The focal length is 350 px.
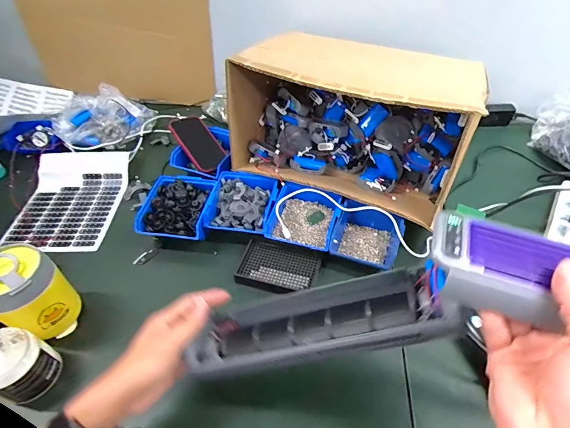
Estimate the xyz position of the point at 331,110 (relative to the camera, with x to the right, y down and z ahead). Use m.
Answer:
(0.105, -0.229, 0.766)

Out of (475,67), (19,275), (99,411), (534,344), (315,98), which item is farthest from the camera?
(315,98)

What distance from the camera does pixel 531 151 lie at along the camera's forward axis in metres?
0.84

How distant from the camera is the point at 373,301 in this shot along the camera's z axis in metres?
0.37

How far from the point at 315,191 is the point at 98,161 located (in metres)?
0.53

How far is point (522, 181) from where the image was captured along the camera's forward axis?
0.79 metres

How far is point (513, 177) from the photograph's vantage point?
791mm

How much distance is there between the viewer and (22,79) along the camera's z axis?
1.10 metres

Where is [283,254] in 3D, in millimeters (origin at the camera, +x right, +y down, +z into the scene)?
(-2, 74, 629)

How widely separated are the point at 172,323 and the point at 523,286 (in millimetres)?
369

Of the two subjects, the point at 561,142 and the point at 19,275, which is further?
the point at 561,142

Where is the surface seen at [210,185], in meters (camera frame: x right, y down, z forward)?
(-0.144, -0.056, 0.691)

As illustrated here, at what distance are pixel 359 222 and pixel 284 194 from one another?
156 millimetres

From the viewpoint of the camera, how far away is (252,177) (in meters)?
0.71

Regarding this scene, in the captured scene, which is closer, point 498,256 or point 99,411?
point 498,256

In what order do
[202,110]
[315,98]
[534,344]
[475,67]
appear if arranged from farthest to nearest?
[202,110]
[315,98]
[475,67]
[534,344]

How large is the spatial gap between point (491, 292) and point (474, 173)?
614 mm

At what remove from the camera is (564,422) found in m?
0.21

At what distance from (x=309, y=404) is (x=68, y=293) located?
38.3 centimetres

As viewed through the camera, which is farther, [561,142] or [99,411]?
[561,142]

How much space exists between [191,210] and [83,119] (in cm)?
40.3

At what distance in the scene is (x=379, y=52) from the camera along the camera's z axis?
2.064ft

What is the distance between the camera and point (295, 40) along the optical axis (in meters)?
0.64
